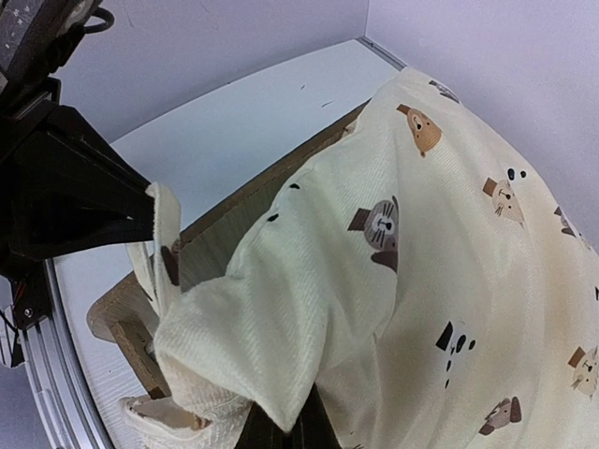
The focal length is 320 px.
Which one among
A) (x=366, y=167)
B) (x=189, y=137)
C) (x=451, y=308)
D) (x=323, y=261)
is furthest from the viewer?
(x=189, y=137)

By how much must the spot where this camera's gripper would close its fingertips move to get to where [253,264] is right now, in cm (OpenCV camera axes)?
(-1.2, -4.0, 0.8)

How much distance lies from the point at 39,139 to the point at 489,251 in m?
0.246

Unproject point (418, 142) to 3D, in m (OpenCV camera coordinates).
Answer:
(0.073, -0.048, 0.173)

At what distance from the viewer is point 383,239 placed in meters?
0.122

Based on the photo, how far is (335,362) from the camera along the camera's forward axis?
92 millimetres

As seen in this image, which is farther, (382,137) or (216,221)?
(216,221)

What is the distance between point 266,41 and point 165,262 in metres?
0.576

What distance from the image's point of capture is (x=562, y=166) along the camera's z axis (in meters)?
0.389

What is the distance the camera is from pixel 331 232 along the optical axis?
0.119m

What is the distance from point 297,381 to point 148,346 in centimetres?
22.8

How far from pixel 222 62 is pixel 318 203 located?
1.746 ft

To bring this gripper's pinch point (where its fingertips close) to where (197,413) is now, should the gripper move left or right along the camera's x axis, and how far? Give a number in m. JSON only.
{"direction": "left", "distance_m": 0.027}

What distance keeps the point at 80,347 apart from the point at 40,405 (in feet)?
0.364

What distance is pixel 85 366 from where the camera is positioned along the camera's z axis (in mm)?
332

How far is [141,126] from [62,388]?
44.6 centimetres

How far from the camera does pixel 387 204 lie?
13.1cm

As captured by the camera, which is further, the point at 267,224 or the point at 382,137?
the point at 382,137

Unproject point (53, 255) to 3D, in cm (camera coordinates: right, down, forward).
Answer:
(-11.9, 1.5, 12.9)

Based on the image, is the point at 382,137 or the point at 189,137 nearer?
the point at 382,137

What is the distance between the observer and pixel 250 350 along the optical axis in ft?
0.247

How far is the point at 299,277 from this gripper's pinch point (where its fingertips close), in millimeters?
37

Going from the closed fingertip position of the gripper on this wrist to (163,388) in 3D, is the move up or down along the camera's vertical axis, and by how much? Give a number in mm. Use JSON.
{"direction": "down", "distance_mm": 75}

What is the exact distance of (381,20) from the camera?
584 millimetres

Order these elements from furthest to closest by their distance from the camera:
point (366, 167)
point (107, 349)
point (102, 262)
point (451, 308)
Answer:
point (102, 262) → point (107, 349) → point (451, 308) → point (366, 167)

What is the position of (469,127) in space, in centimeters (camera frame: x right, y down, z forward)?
(11.7, -6.5, 18.6)

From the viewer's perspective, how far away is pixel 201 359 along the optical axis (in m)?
0.074
